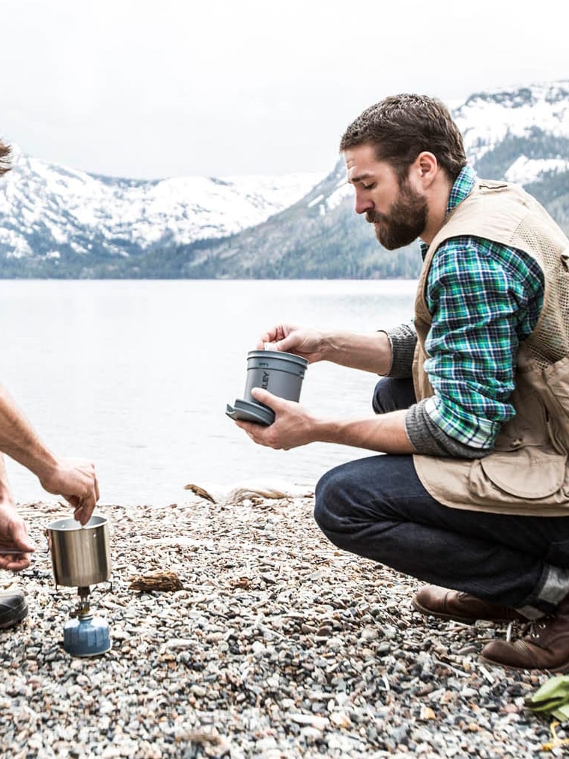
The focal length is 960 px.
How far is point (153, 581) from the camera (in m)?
4.79
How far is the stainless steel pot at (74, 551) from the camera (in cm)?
375.2
